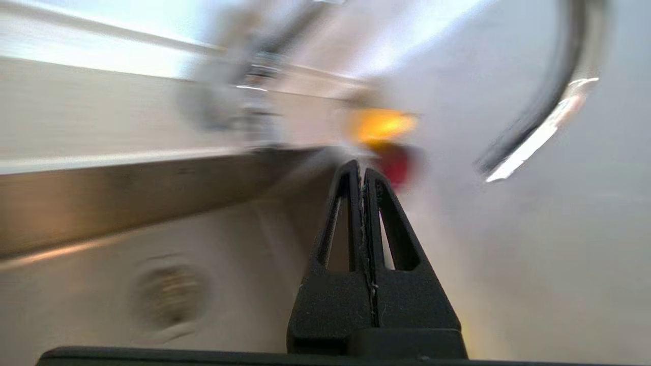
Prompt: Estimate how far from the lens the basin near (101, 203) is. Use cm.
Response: 34.0

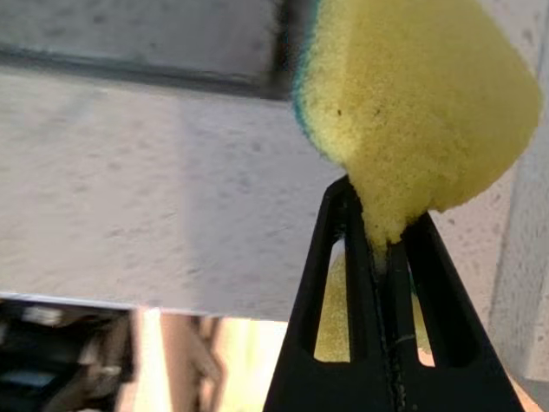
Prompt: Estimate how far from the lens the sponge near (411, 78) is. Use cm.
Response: 10.8

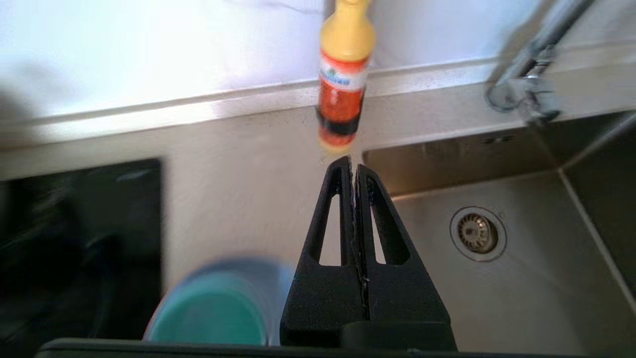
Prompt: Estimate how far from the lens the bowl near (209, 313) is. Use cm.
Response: 36.9

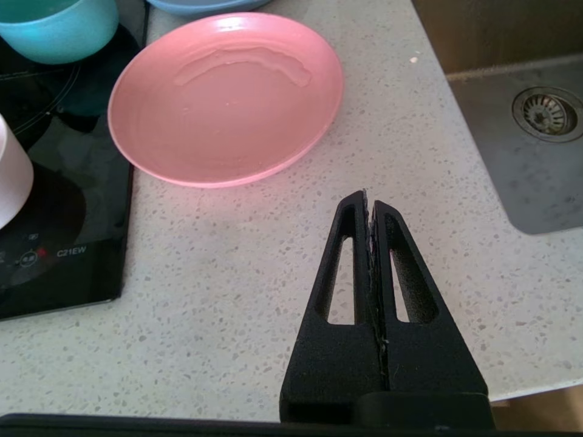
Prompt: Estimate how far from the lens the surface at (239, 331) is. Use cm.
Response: 27.1

